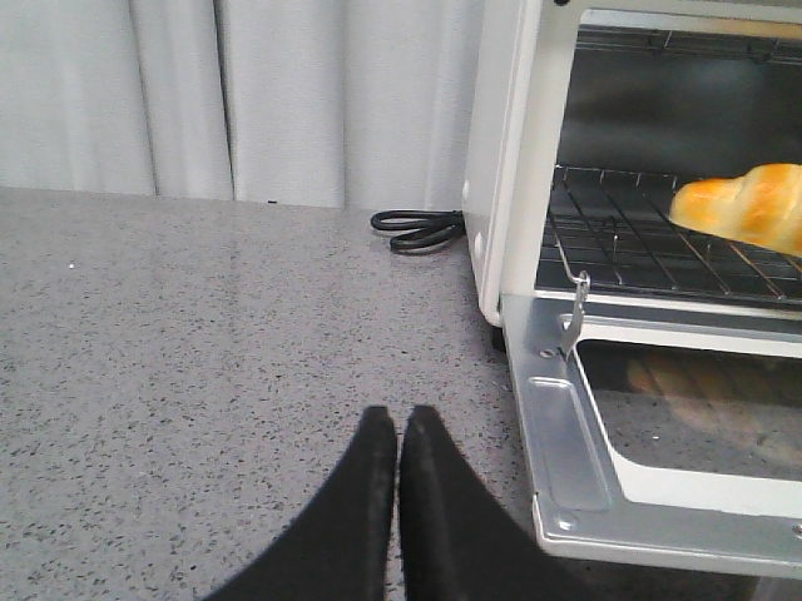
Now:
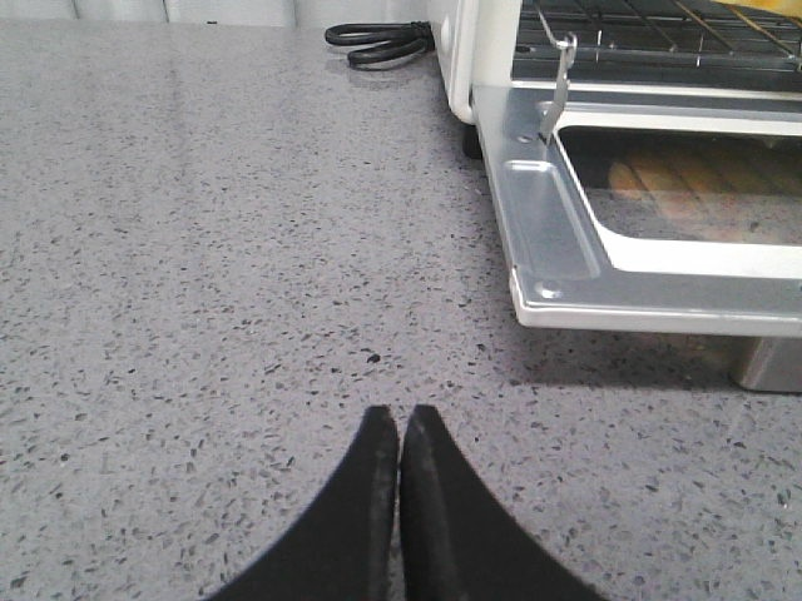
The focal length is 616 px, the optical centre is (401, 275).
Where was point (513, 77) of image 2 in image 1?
[536, 286]
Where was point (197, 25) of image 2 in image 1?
[259, 204]
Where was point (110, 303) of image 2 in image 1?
[175, 493]
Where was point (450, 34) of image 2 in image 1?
[482, 247]
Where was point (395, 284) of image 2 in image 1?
hidden
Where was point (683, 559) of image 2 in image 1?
out of view
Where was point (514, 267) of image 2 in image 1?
[535, 493]
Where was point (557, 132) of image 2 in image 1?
[575, 346]
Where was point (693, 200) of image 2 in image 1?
[705, 408]
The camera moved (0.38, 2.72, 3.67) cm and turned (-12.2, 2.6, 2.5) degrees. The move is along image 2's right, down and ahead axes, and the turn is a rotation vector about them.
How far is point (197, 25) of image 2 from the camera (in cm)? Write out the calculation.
Match in image 1: (259, 204)
Lens distortion: small
Corrected for the turn = (259, 204) rotated by (12.2, -2.6, -2.5) degrees = (215, 71)
Parallax in y = 71 - 25 = 46 px
Pixels from centre = 71 - 275 = -204 px
Depth = (focal length * move down - pixels from centre * move ahead) / parallax = (616 * 2.72 - (-204) * 3.67) / 46 = (1675.52 - (-748.68)) / 46 = 2424.2 / 46 = 52.7 cm
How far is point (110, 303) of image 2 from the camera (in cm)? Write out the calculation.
Match in image 1: (175, 493)
Lens distortion: small
Corrected for the turn = (175, 493) rotated by (12.2, -2.6, -2.5) degrees = (162, 366)
Parallax in y = 366 - 303 = 63 px
Pixels from centre = 366 - 275 = 91 px
Depth = (focal length * move down - pixels from centre * move ahead) / parallax = (616 * 2.72 - 91 * 3.67) / 63 = (1675.52 - 333.97) / 63 = 1341.55 / 63 = 21.3 cm
